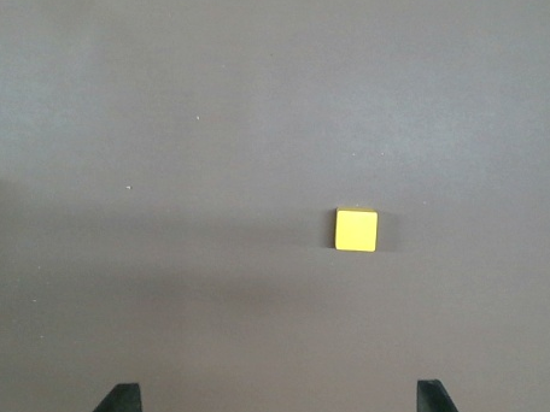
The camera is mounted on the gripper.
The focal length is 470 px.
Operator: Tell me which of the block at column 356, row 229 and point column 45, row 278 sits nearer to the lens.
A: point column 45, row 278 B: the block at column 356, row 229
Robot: B
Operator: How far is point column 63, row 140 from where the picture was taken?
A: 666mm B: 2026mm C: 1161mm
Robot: A
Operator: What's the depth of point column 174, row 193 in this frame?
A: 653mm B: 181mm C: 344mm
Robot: A
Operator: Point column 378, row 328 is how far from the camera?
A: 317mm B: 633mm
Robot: B
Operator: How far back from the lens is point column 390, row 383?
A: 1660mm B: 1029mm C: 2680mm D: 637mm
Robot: D
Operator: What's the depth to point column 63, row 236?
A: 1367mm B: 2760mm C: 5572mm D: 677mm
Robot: D
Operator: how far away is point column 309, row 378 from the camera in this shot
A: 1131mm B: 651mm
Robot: B
